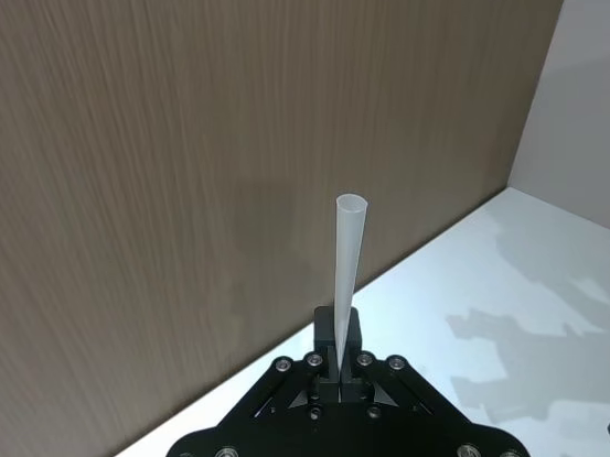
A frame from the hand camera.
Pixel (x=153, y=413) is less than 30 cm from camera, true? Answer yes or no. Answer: no
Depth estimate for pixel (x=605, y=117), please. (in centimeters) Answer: Close to 57.8 cm.
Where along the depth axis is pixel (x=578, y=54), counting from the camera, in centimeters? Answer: Looks like 56.9 cm.
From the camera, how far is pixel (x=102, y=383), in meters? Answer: About 0.328 m.
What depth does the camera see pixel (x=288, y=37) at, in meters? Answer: 0.296 m, roughly.
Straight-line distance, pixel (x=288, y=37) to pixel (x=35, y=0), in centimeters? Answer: They're about 15.1 cm apart.
